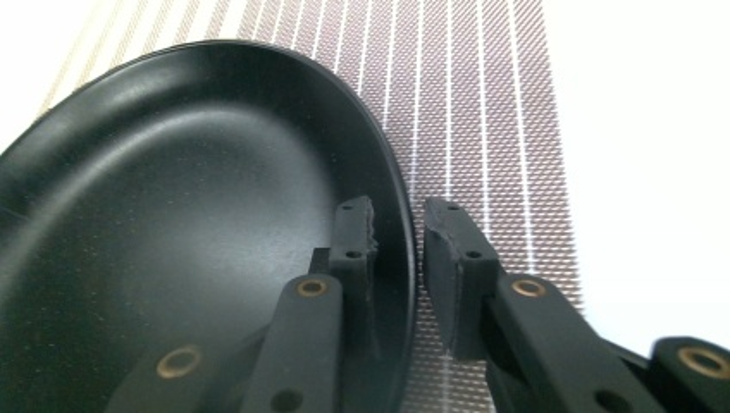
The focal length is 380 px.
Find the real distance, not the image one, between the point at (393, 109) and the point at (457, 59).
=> 0.03 meters
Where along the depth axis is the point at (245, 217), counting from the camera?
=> 0.14 meters
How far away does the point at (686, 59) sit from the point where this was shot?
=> 0.12 meters
